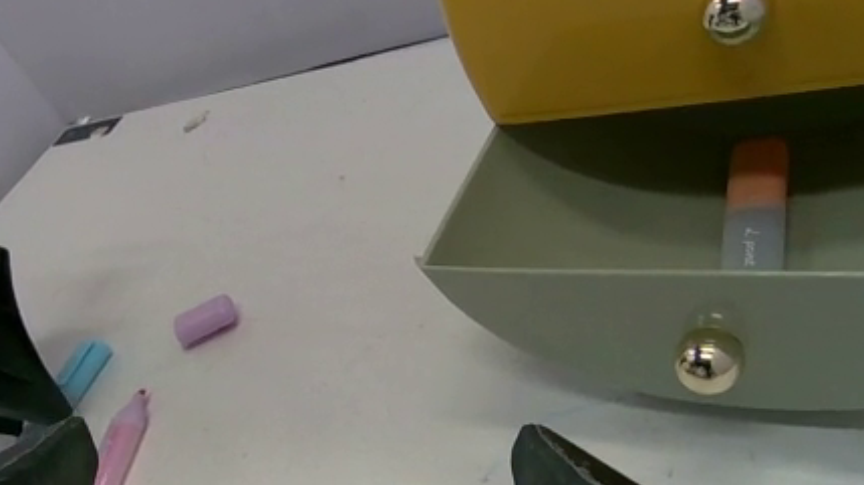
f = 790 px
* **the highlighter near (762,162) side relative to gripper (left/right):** Right.
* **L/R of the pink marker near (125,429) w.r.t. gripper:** Left.
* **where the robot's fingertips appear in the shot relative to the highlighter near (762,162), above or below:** Below.
